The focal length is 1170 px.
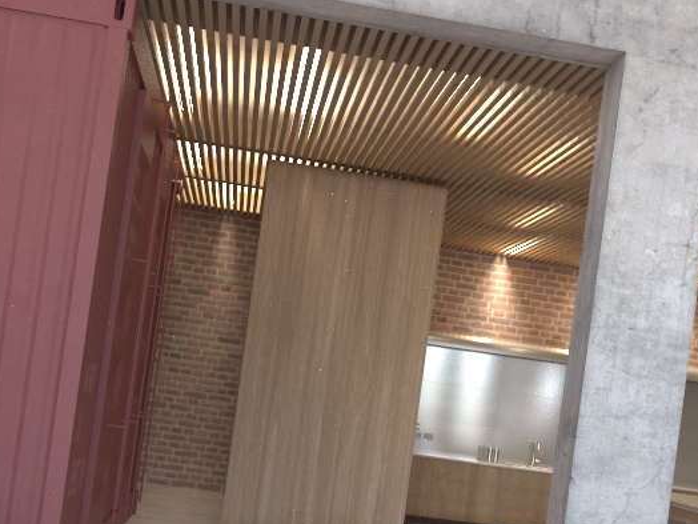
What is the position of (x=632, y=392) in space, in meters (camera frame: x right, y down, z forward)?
(1.41, 0.65, 5.74)

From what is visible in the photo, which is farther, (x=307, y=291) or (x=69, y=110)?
(x=307, y=291)

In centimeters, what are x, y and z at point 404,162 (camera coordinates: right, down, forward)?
(44, -78, 940)

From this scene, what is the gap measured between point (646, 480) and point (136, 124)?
3.45 meters

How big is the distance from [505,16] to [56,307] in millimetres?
2600

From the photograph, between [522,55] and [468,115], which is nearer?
[522,55]

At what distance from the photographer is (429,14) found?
584 centimetres

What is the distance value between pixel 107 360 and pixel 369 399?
3.30 metres

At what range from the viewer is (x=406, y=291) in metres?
9.64

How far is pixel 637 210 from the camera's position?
5.84 m

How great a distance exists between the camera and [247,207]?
502 inches

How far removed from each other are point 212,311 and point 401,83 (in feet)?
22.3

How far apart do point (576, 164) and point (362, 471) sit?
2993mm

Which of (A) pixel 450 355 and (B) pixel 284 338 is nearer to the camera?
(B) pixel 284 338

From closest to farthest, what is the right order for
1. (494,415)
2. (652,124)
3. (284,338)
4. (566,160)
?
1. (652,124)
2. (566,160)
3. (284,338)
4. (494,415)

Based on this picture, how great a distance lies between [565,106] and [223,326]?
707 centimetres

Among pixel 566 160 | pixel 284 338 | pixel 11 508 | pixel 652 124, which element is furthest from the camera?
pixel 284 338

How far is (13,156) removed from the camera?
5700 millimetres

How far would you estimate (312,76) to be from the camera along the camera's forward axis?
26.7 ft

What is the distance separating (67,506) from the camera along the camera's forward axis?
19.4ft

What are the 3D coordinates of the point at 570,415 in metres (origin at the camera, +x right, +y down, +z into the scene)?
(1.13, 0.77, 5.85)

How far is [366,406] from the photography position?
31.2 ft

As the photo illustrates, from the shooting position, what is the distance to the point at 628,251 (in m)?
5.82
